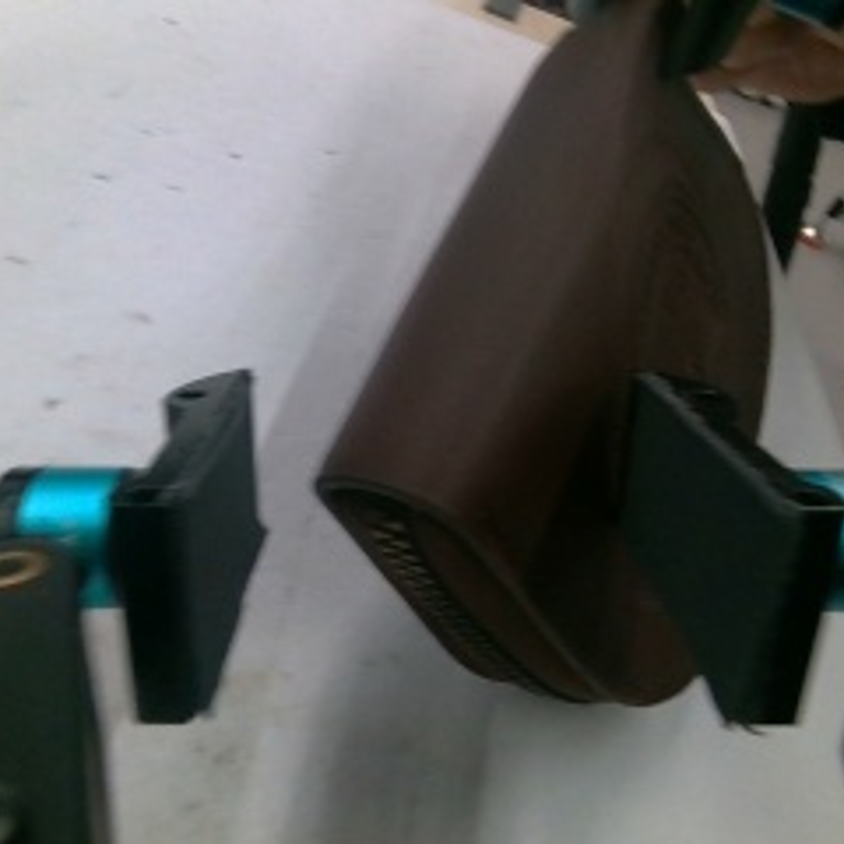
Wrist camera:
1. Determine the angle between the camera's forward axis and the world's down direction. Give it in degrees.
About 46°
